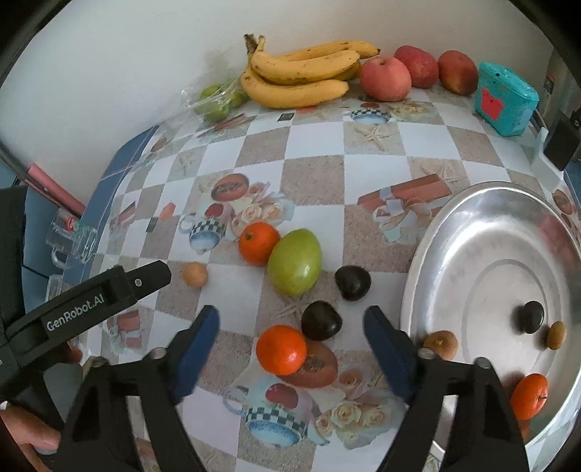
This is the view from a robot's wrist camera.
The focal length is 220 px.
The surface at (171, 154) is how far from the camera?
The camera is 32.9cm from the surface at (171, 154).
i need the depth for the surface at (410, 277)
Its depth is about 12.5cm.
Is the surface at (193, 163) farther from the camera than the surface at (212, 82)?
No
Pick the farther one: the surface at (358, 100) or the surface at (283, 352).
The surface at (358, 100) is farther.
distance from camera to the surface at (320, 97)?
24.8cm.
